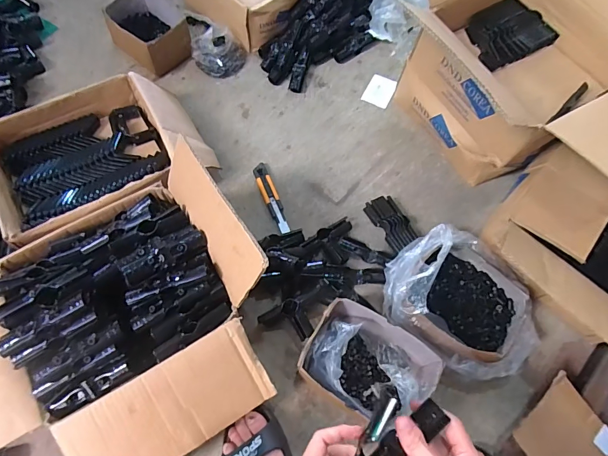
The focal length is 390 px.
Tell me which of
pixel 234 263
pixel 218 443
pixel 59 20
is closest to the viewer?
pixel 234 263

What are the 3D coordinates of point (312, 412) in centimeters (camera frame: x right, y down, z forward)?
(1.4, 32.7, 69.4)

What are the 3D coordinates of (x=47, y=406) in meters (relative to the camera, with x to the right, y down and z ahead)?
(-0.371, 0.258, 0.542)

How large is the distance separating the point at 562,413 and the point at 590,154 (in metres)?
0.41

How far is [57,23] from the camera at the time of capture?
1.04m

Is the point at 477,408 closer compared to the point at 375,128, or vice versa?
the point at 477,408

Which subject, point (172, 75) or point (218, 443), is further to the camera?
point (172, 75)

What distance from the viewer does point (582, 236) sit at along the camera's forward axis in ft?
2.27

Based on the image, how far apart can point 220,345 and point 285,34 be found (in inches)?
30.88

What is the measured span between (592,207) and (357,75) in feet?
1.96

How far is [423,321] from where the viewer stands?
2.206ft

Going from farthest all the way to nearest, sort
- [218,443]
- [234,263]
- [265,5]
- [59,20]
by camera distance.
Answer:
[59,20] → [265,5] → [218,443] → [234,263]

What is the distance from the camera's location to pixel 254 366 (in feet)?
2.00

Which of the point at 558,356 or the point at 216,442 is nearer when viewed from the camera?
the point at 216,442

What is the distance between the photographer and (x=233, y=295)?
618mm

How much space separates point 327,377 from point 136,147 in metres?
0.61

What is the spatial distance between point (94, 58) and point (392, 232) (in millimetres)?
912

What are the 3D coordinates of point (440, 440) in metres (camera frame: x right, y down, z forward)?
(0.149, 0.235, 0.441)

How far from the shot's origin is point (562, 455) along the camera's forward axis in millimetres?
649

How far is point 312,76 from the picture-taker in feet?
3.31

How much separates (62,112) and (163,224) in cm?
39.9

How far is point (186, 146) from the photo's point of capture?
592mm

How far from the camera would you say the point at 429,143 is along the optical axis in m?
0.95
